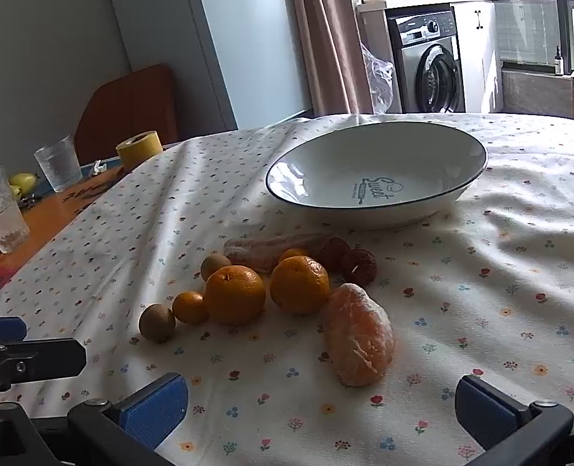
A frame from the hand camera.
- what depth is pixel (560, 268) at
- Close to 9.6 in.
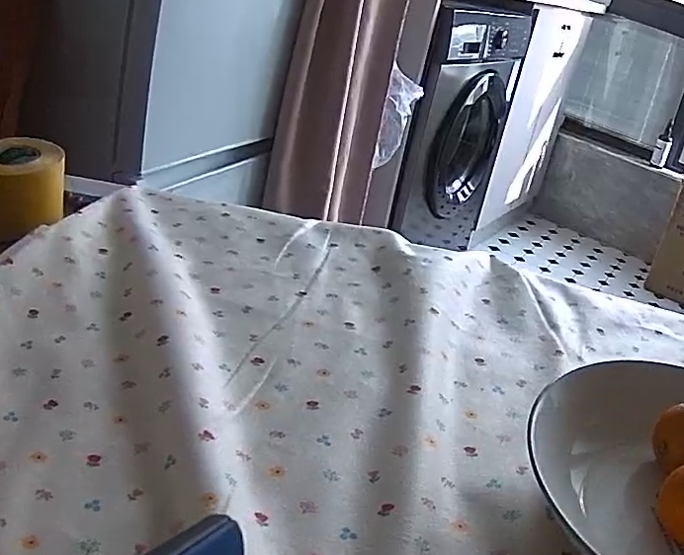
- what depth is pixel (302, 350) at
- Close to 16.3 in.
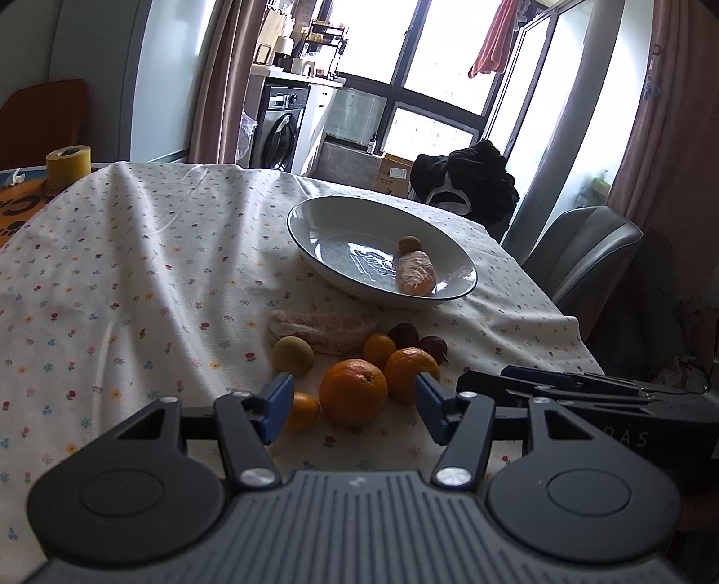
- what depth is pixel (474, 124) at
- Close to 94.1 in.
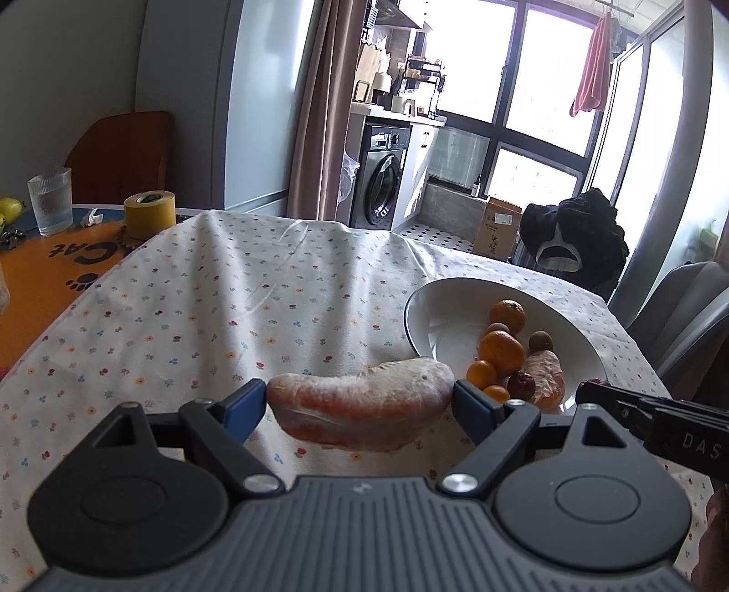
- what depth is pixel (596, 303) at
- Close to 18.6 in.
